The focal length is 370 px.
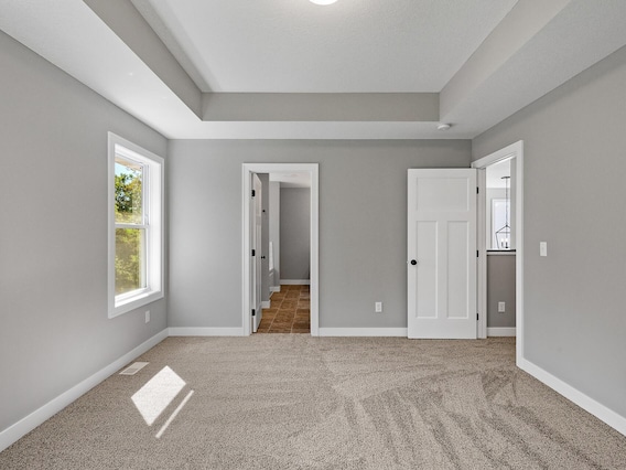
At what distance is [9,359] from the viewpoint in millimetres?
2195

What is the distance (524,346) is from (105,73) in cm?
405

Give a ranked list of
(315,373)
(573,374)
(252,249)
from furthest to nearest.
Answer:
(252,249)
(315,373)
(573,374)

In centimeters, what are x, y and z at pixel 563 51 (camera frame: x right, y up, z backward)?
(156, 114, -221)

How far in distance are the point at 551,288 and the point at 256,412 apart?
2.48 m

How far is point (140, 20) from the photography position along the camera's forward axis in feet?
7.75

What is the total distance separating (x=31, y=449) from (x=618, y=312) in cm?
360

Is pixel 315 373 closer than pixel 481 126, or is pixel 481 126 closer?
pixel 315 373

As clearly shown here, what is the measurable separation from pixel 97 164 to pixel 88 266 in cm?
82

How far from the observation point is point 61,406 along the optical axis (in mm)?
2600

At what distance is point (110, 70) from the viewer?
8.42 ft

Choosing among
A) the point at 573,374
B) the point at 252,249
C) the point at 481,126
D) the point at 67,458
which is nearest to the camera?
the point at 67,458

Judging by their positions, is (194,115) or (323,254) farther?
(323,254)

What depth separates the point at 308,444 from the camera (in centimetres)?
212

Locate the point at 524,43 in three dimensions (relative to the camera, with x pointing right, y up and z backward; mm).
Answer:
(1262, 1142, -2138)

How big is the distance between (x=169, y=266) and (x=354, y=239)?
2243 mm

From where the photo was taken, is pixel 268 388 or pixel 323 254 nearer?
pixel 268 388

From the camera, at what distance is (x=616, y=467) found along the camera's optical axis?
1867mm

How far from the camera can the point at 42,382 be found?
2448 mm

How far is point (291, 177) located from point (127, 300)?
4462 millimetres

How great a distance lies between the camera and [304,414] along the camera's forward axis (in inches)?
97.7

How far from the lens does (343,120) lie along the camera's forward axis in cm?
366

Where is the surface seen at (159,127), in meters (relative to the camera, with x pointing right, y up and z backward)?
(-1.62, 1.14, -3.93)
